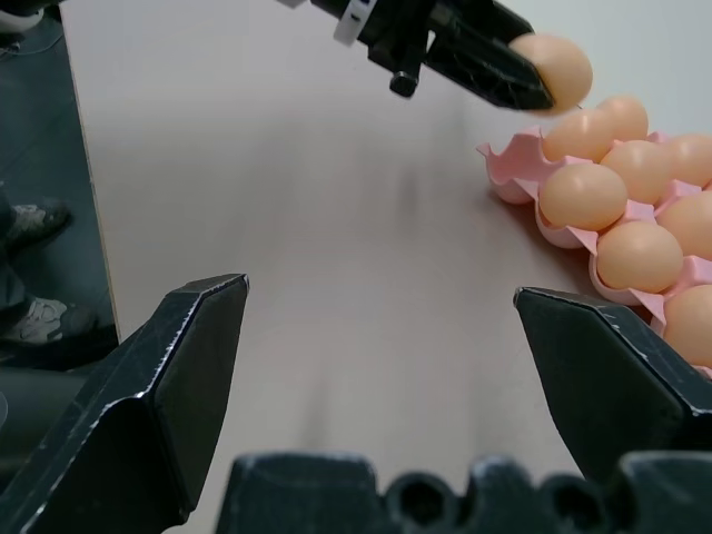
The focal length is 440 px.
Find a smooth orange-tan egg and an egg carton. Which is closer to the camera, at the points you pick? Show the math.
Smooth orange-tan egg: pixel (641, 161), depth: about 25.6 cm
Egg carton: pixel (517, 171), depth: about 28.7 cm
Compare the depths: 25.6 < 28.7
Closer to the camera: smooth orange-tan egg
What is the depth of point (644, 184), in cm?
25.6
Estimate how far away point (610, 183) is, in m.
0.235
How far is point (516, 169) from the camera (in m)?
0.287
